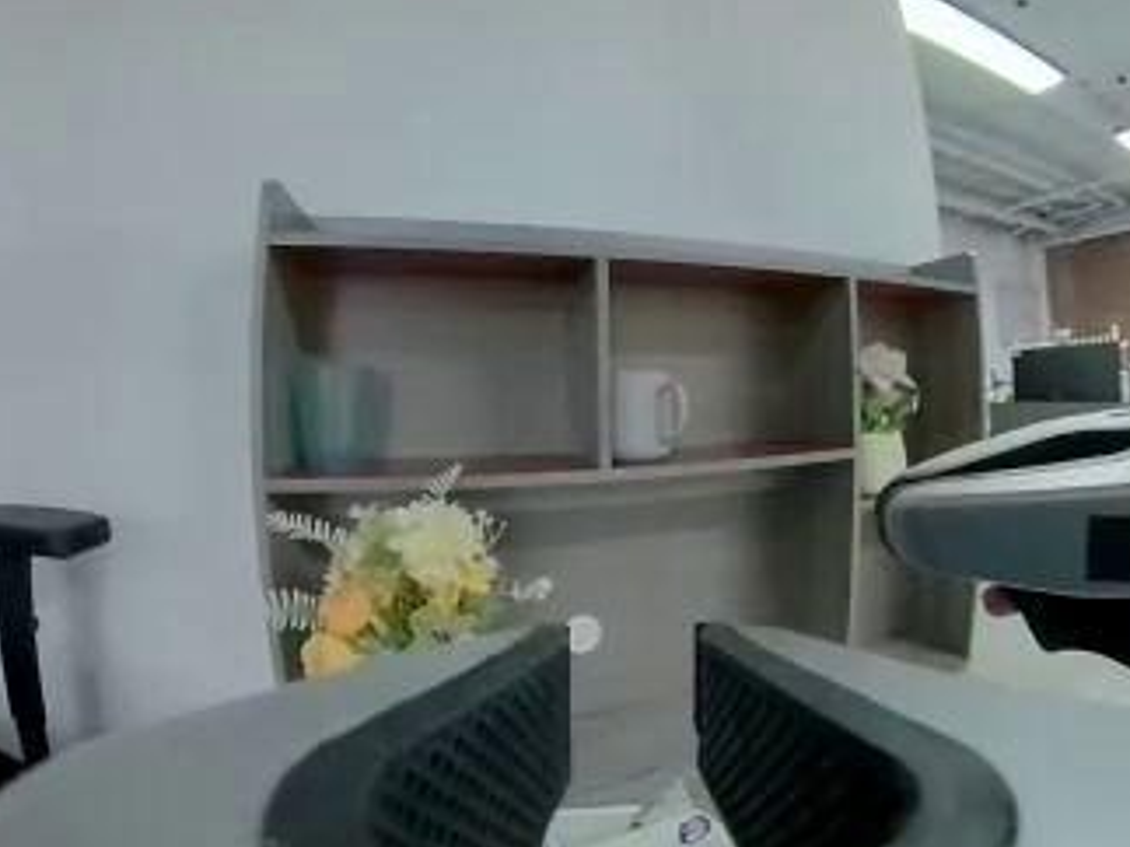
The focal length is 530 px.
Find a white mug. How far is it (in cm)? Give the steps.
Pixel: (652, 404)
Endpoints: (650, 369), (650, 460)
Span in the image = 460 - 369 = 91 px
Physical span ~ 9.3 cm
Depth = focal length * physical span / span in the image = 530 * 9.3 / 91 = 54.2 cm
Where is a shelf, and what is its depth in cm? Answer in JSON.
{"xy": [592, 477], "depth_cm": 48.8}
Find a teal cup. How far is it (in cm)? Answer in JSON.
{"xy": [334, 411], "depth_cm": 46.8}
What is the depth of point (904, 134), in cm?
82.3
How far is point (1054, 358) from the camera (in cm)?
223.3
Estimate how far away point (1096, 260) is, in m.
4.129
